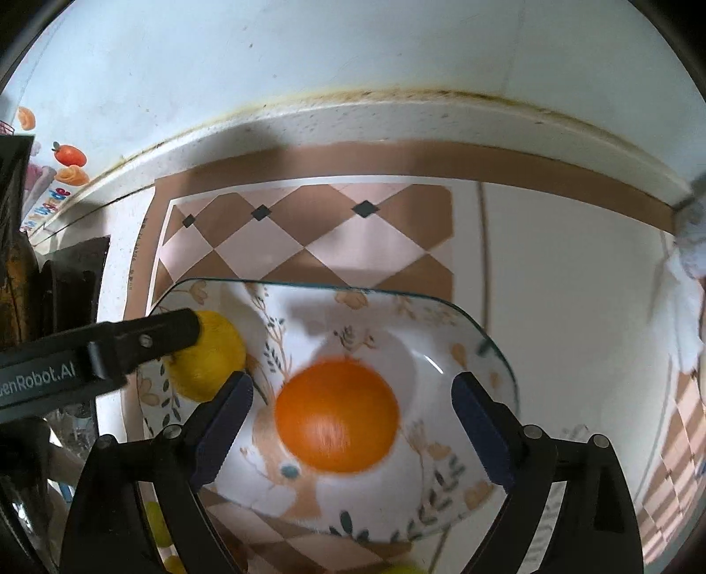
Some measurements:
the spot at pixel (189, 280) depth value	6.8 in.
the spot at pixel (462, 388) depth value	3.8 in.
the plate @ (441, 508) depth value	5.0 in.
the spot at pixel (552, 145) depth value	5.7 in.
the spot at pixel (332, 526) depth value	5.2 in.
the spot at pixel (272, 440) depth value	6.6 in.
